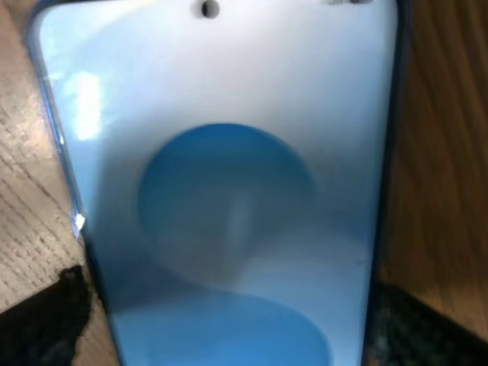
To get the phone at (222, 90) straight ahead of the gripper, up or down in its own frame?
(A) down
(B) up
(B) up

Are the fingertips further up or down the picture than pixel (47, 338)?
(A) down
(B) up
(B) up

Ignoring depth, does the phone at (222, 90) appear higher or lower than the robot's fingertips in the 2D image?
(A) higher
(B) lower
(A) higher

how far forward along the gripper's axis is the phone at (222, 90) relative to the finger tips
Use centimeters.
0.5 cm

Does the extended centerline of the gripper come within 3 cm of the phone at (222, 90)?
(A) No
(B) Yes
(A) No

